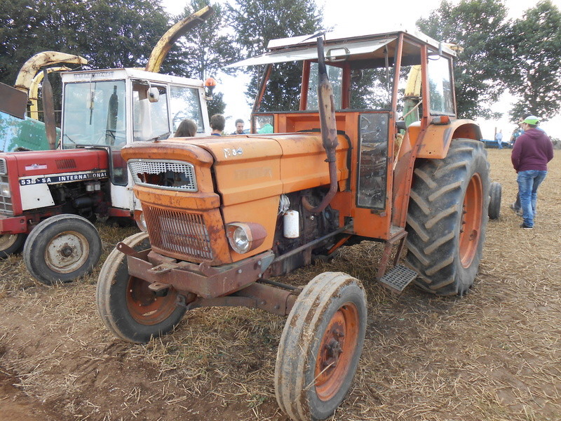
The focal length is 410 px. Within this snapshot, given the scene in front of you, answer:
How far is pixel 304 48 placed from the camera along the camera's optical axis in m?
3.33

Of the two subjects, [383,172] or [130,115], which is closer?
[383,172]

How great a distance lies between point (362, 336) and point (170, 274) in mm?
1214

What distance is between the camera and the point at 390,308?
3518 millimetres

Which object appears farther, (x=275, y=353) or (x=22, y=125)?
(x=22, y=125)

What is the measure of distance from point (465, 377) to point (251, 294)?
1.47m

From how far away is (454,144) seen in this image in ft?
11.9

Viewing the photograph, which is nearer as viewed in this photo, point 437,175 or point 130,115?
point 437,175

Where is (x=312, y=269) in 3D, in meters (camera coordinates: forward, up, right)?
(4.27, -0.61, 0.33)

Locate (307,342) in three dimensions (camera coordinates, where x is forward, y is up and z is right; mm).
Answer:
(2012, -650, 133)

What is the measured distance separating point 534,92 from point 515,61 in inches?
91.7

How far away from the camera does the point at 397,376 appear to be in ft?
8.57

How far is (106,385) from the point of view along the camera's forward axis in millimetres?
2570

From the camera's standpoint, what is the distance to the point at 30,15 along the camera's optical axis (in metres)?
17.7

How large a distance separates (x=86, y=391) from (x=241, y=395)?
96 centimetres

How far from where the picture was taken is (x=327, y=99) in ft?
8.03

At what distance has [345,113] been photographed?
3.07m

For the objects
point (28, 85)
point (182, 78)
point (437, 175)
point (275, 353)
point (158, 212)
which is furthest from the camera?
point (28, 85)

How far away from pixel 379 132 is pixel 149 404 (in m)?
2.33

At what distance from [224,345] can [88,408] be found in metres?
0.94

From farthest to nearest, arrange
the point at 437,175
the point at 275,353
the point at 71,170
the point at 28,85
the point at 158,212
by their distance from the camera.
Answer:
the point at 28,85 > the point at 71,170 > the point at 437,175 > the point at 275,353 > the point at 158,212

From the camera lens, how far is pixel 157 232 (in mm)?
2461

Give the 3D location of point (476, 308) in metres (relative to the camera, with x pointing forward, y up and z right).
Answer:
(3.52, -0.84, 1.68)
